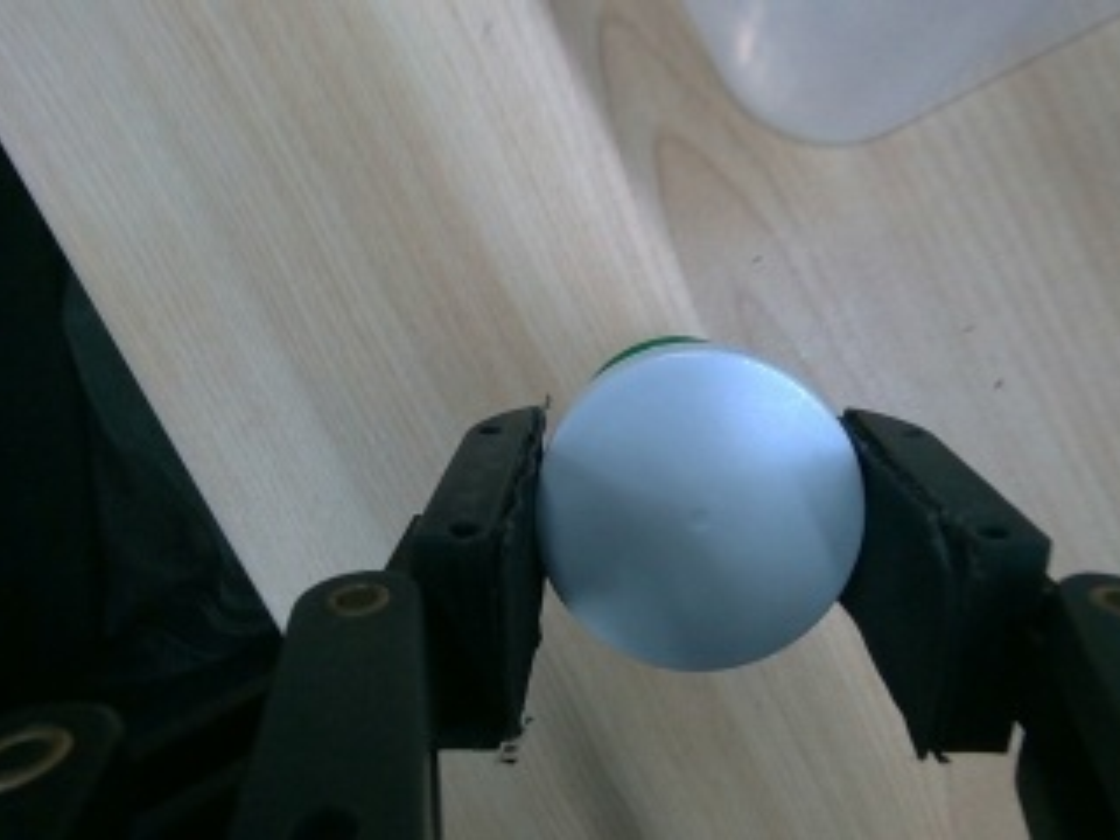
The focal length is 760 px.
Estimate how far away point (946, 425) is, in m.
0.17
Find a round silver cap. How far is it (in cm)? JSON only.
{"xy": [701, 509], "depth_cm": 8.4}
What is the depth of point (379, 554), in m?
0.18
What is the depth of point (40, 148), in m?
0.17
